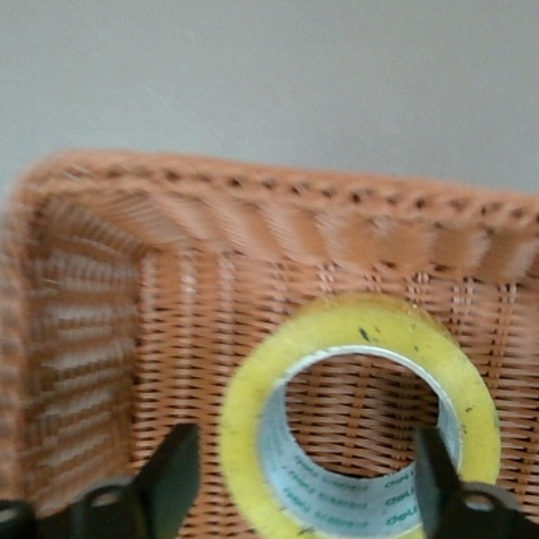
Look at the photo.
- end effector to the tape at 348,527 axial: 5.1 cm
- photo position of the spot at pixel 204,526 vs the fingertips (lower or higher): lower
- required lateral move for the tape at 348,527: right
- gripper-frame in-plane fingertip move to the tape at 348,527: right by 1.4 cm, down by 5.2 cm
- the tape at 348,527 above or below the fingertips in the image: below
